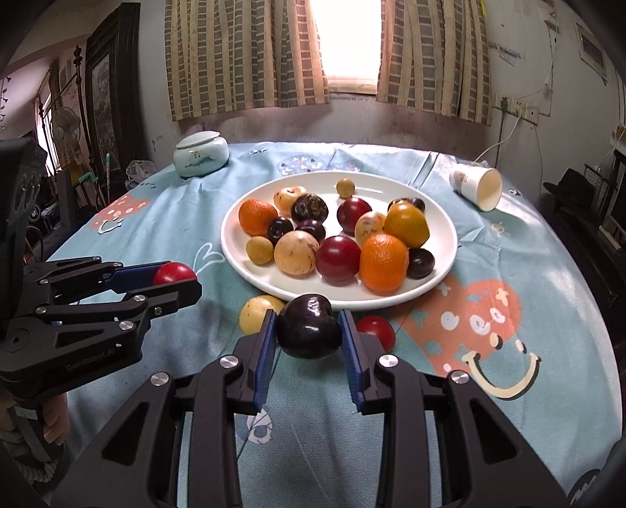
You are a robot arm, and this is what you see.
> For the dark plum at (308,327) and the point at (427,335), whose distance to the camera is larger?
the point at (427,335)
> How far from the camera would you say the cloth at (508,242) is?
around 23.7 cm
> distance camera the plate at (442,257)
around 20.2 cm
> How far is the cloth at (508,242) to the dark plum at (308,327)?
around 29.6 cm
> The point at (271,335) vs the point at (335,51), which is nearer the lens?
the point at (271,335)
